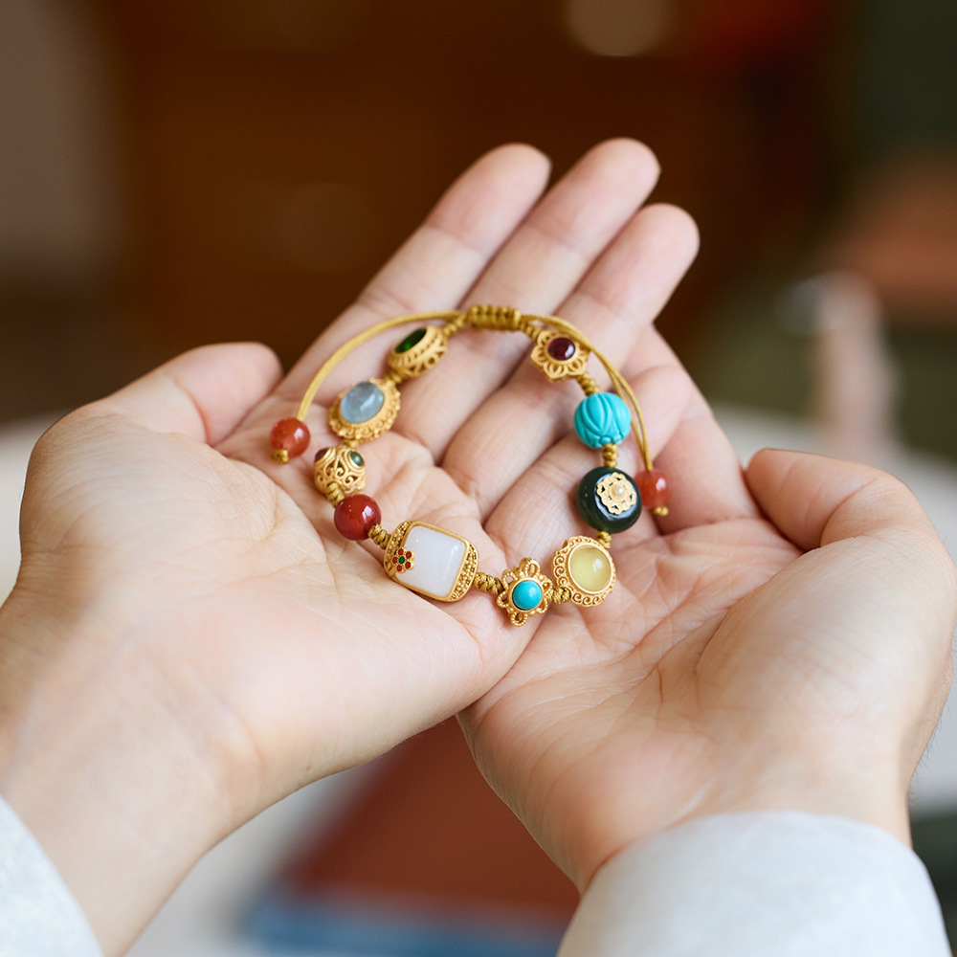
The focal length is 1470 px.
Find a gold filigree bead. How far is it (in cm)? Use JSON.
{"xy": [365, 410], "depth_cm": 29.1}
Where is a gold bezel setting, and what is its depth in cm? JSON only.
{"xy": [400, 545], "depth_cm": 26.4}
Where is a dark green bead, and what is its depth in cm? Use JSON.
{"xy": [600, 507], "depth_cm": 27.3}
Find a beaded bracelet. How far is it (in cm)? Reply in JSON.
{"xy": [451, 550], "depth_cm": 26.1}
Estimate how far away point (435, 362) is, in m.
0.299
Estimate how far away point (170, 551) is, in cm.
24.2
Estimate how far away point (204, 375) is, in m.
0.288
